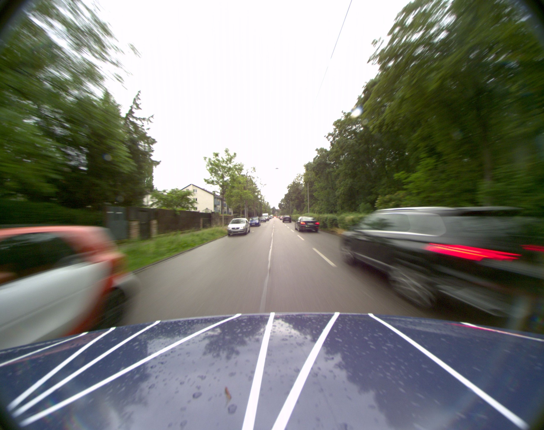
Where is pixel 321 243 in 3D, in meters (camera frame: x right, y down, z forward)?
(2.82, 1.52, 11.08)

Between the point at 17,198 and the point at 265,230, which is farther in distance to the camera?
the point at 265,230

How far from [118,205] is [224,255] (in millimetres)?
8657

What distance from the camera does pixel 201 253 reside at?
9.01 m

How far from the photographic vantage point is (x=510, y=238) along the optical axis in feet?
6.40

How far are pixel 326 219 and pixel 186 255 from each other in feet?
42.5

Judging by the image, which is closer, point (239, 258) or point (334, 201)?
point (239, 258)

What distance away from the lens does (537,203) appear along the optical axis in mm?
8286

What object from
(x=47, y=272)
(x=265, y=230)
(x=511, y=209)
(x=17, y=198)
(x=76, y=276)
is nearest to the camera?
(x=47, y=272)

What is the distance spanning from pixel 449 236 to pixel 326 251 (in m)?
6.13

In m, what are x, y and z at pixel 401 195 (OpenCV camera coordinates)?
(12.34, -2.07, 18.32)

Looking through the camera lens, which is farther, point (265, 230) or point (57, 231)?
point (265, 230)

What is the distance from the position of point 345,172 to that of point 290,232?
1409 cm

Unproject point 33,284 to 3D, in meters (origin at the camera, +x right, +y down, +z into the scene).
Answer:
(-2.63, 0.74, 2.10)

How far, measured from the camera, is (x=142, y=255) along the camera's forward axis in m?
7.26

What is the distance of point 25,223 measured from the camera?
21.8 feet

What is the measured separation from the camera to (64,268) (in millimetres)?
2261

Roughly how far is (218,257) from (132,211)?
7477mm

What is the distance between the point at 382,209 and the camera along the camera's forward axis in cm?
1847

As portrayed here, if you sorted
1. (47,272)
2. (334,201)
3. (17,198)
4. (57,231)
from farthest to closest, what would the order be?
(334,201) → (17,198) → (57,231) → (47,272)

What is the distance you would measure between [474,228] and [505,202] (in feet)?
35.7

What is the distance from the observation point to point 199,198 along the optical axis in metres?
60.3

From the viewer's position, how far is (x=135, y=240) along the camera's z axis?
25.0 ft
